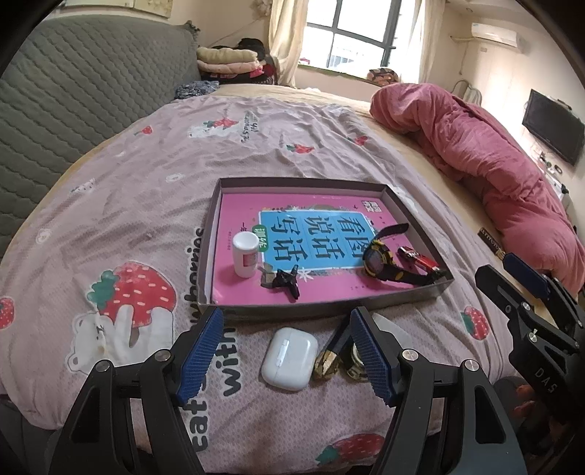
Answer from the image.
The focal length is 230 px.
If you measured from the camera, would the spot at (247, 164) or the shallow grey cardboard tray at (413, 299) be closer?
shallow grey cardboard tray at (413, 299)
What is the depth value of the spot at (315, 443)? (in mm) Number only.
145
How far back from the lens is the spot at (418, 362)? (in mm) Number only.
67
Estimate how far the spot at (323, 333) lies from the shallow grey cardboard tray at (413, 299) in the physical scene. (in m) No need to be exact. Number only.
0.12
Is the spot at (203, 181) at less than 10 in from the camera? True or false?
False.
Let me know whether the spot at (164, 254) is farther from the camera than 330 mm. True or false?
False.
